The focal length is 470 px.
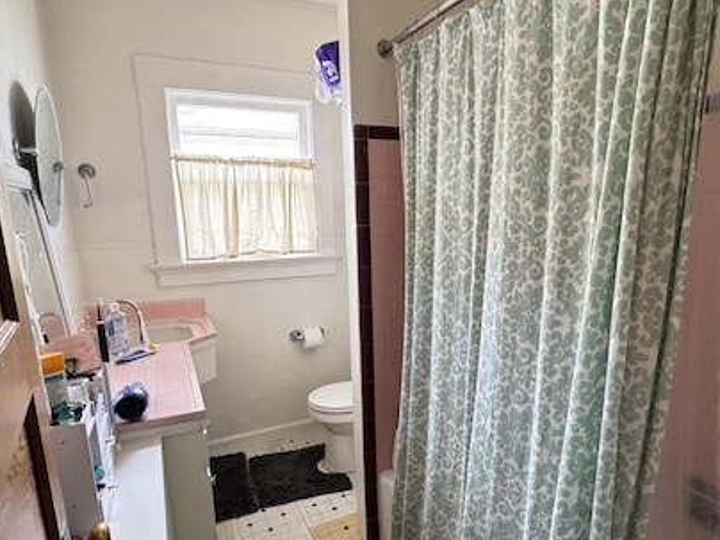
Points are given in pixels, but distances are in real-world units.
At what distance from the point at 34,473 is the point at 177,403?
86cm

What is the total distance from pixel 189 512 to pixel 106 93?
1897mm

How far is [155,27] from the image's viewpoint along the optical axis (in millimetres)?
2348

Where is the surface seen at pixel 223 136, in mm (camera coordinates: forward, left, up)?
(2620, 715, 705)

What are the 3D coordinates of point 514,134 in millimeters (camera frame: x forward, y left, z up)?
(1032, -346, 296)

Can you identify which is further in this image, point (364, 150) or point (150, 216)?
point (150, 216)

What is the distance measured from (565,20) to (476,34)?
31cm

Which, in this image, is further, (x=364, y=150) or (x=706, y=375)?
(x=364, y=150)

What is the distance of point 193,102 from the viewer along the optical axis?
2.53m

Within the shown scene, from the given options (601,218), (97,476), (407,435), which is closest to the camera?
(601,218)

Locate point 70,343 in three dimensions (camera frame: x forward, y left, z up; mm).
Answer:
(1310, 771, -203)

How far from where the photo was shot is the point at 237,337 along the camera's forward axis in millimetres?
2642

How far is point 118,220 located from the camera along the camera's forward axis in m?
2.37

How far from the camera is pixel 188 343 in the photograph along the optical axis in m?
2.06

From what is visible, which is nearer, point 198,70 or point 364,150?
point 364,150

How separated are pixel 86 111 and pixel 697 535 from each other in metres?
2.68

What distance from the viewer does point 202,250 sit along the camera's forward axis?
8.43ft

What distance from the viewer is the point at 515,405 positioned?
1.06 m

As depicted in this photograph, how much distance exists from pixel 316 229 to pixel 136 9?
131 centimetres

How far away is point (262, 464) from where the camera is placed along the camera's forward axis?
8.28 ft

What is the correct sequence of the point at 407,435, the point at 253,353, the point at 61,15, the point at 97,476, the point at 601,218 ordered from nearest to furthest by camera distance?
the point at 601,218
the point at 97,476
the point at 407,435
the point at 61,15
the point at 253,353

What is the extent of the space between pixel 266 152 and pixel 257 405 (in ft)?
4.72

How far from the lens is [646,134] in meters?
0.74
